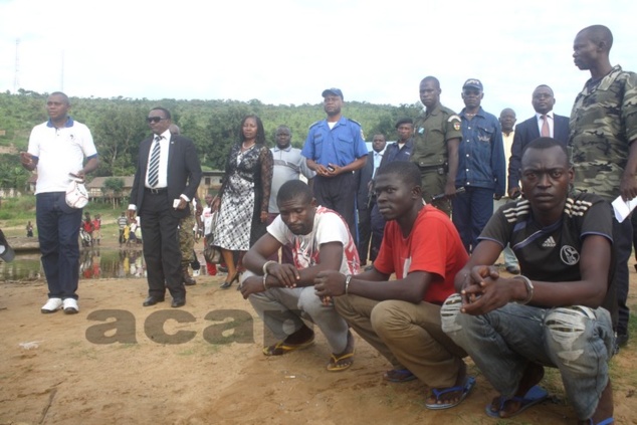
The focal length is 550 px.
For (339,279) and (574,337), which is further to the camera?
(339,279)

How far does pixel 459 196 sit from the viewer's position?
19.3ft

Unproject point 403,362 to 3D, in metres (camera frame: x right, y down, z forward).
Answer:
(0.46, 0.81, 2.96)

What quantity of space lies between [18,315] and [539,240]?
16.5ft

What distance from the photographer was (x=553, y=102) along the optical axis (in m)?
5.97

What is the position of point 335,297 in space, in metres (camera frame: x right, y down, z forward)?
(0.10, 0.51, 3.30)

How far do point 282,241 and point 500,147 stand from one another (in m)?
3.17

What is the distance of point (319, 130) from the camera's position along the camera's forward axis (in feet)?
20.2

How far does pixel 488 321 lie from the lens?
2.61 m

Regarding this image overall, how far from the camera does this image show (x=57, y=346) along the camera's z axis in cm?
436

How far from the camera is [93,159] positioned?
5.79 m

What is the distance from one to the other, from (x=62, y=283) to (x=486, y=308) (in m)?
4.62

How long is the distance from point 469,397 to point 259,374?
1.34 metres

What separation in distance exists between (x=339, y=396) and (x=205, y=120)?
60.9 m

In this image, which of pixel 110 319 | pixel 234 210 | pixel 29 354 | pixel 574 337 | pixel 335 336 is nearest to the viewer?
pixel 574 337

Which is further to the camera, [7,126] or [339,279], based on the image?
[7,126]

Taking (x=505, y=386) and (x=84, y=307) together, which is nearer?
(x=505, y=386)

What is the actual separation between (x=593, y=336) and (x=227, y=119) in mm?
43620

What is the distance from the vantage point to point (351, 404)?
9.87ft

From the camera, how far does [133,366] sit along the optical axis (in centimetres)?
383

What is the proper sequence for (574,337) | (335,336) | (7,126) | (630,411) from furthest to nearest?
(7,126)
(335,336)
(630,411)
(574,337)

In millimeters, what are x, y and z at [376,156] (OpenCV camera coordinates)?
(1007, -981, 9570)

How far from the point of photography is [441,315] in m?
2.67
